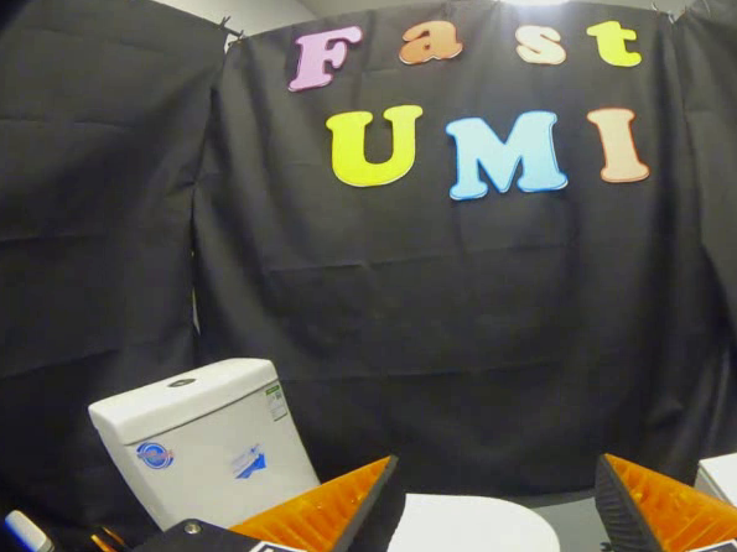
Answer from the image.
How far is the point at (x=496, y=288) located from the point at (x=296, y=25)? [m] ~1.56 meters
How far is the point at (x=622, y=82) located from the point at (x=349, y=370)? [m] ~1.41 meters
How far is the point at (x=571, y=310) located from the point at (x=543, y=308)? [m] ~0.08 meters
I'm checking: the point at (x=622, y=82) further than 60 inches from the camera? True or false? false
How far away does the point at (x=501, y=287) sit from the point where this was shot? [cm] ~109 centimeters
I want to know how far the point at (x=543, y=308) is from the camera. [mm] ~1051 millimeters
